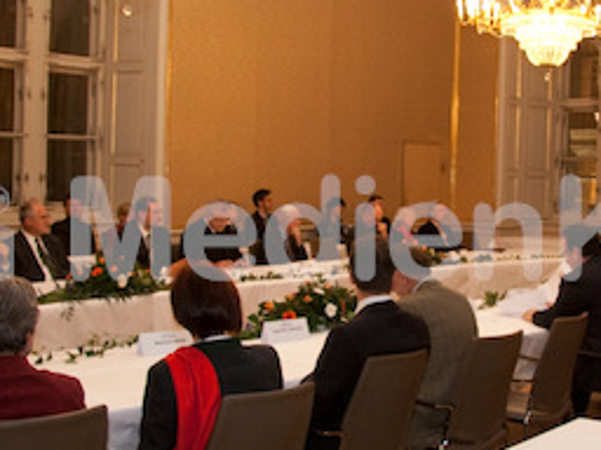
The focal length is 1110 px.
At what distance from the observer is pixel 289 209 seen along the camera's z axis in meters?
10.5

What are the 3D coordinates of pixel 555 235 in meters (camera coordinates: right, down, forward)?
(3.29, 0.14, 14.16)

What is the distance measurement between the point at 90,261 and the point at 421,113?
279 inches

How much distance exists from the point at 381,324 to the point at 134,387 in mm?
986

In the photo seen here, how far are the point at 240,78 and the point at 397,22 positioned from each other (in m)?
2.69

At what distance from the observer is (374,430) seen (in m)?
4.29

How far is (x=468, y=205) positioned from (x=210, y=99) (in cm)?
432

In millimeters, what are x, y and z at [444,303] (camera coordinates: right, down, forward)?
(635, 346, 4862)

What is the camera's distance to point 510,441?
636 cm

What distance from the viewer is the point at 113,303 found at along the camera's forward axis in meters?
6.47

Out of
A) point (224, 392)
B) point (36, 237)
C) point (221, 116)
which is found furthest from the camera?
point (221, 116)

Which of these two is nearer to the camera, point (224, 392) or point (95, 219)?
point (224, 392)

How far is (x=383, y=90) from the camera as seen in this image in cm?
1349

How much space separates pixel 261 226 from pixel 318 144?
217cm

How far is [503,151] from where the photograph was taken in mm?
14038

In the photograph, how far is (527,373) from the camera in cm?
630

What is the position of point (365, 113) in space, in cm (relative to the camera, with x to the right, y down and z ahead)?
(77, -133, 1324)

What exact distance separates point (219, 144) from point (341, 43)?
2.23m

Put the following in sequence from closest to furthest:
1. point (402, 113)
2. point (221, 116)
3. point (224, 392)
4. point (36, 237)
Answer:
1. point (224, 392)
2. point (36, 237)
3. point (221, 116)
4. point (402, 113)

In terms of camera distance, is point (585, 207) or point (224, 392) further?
point (585, 207)

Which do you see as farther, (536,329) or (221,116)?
(221,116)

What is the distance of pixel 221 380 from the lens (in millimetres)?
3813

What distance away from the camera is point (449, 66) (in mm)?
14395
